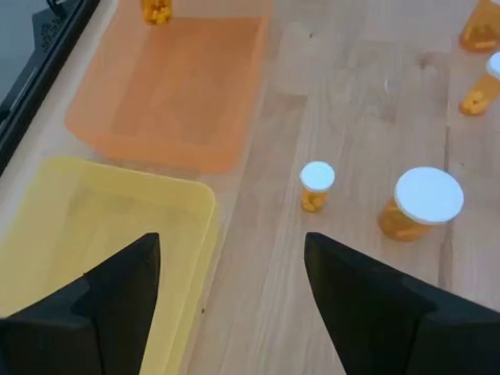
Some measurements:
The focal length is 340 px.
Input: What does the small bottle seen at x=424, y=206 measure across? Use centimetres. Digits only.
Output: 4.3
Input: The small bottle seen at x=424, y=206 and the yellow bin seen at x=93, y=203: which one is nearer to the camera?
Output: small bottle
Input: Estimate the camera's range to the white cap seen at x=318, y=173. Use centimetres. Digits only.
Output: 27.9
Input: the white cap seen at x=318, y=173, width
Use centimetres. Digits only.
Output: 2.7
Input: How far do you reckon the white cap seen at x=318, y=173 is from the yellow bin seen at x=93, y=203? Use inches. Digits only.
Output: 9.5
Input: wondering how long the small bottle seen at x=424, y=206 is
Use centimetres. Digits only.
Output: 7.2
